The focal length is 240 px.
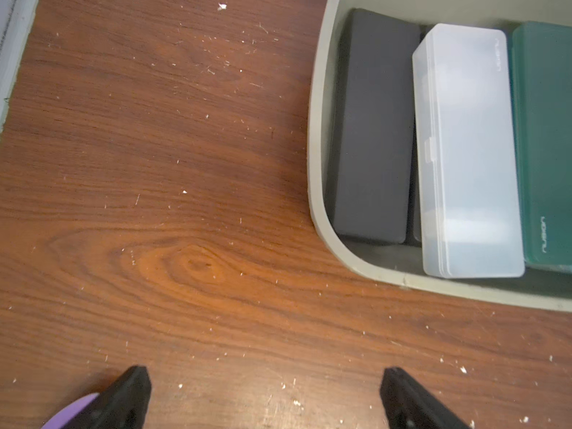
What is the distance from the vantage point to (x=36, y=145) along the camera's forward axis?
209mm

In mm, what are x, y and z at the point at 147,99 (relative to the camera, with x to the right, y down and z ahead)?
(-136, -105, 233)

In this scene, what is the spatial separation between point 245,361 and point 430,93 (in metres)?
0.276

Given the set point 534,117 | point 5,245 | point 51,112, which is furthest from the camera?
point 534,117

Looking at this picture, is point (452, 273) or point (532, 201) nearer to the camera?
point (452, 273)

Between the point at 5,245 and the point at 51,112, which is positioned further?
the point at 51,112

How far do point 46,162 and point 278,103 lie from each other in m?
0.226

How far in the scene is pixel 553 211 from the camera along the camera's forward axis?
233 millimetres

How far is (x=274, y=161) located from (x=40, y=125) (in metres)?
0.223

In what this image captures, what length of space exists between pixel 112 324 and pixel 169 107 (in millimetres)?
196

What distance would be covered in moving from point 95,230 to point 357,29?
0.296 meters

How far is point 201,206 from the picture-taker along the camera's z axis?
22.6cm

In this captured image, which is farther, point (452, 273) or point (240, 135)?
point (240, 135)

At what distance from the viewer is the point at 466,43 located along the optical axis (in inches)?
9.38

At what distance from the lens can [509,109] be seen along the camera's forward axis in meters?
0.238

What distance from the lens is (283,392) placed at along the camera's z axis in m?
0.216

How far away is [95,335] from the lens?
19.4 centimetres

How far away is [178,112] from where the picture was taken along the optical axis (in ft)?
0.774

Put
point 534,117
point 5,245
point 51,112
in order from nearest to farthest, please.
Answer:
point 5,245 → point 51,112 → point 534,117

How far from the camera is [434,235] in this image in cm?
21.1

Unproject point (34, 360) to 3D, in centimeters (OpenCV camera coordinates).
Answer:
(-21.5, 11.6, 18.3)

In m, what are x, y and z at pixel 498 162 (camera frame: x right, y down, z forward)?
(0.180, -0.041, 0.227)

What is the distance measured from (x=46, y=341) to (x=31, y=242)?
82 mm
